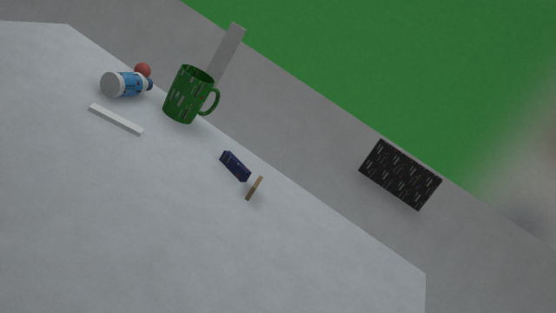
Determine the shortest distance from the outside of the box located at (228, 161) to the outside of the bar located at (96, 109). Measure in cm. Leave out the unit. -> 17.0
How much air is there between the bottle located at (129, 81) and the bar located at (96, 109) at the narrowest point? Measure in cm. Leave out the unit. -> 6.6
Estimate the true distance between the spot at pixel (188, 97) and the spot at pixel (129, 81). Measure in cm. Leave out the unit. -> 12.7
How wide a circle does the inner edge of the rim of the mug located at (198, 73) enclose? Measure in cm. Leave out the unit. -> 8.0
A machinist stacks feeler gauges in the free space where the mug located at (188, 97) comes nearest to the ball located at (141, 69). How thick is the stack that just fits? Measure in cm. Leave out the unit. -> 9.9
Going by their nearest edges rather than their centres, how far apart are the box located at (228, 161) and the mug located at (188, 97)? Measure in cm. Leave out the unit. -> 13.0
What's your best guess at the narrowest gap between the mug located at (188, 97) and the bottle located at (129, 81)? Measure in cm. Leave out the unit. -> 3.8
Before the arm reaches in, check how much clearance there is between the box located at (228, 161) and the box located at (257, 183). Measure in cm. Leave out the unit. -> 1.7
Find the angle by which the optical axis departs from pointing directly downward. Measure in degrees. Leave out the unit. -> 70
